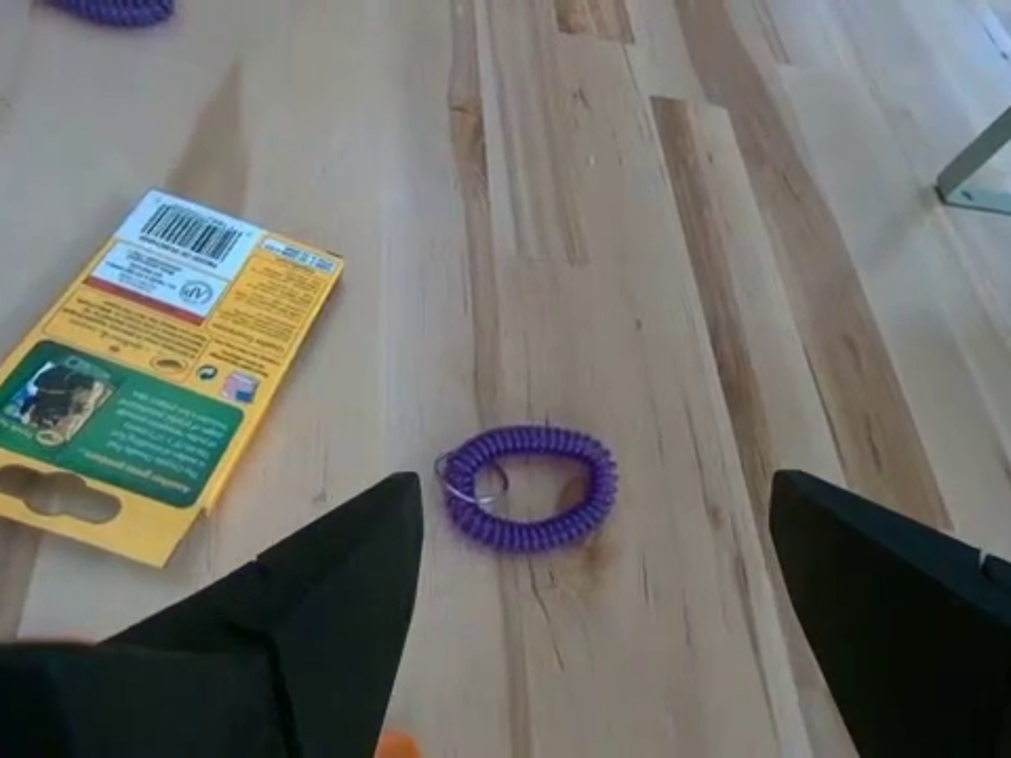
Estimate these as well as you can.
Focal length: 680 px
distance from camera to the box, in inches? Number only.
7
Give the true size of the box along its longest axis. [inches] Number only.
4
